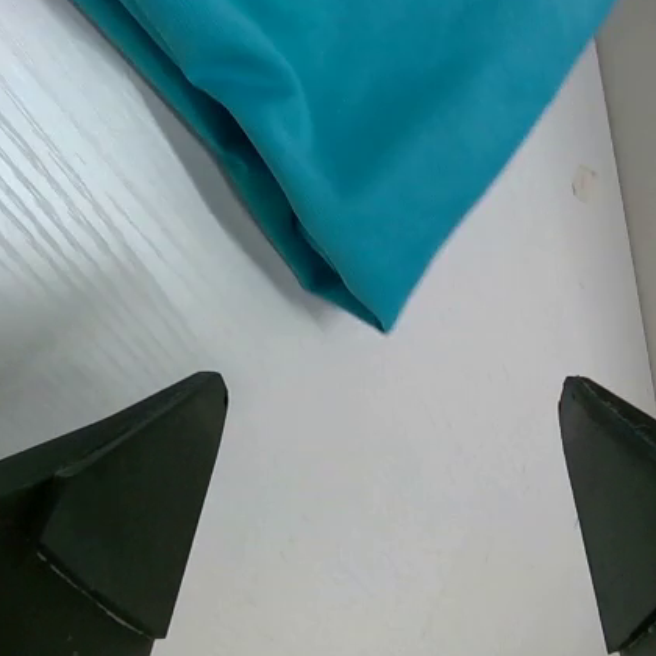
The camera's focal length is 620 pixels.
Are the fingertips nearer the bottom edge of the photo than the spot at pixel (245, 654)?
No.
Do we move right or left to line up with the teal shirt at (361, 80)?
Left for the teal shirt at (361, 80).
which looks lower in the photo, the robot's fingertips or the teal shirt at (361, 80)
In the photo, the robot's fingertips appear lower than the teal shirt at (361, 80).
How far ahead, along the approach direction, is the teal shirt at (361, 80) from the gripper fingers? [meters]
About 0.100 meters.
